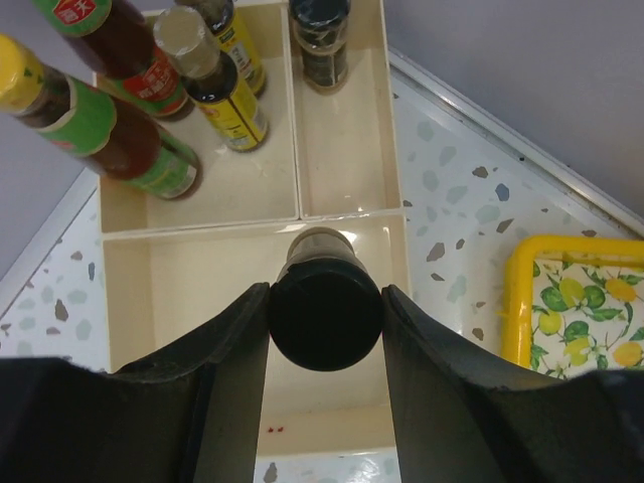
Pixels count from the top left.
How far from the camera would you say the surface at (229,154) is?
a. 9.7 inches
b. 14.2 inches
b
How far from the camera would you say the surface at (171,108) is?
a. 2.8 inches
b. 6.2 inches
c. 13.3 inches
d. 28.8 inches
c
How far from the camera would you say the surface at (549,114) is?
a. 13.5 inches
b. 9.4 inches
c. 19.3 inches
a
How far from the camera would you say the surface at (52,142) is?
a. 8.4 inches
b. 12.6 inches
a
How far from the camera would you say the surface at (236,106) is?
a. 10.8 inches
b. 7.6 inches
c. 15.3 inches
a
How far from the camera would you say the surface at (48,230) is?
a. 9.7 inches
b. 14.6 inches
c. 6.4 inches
b
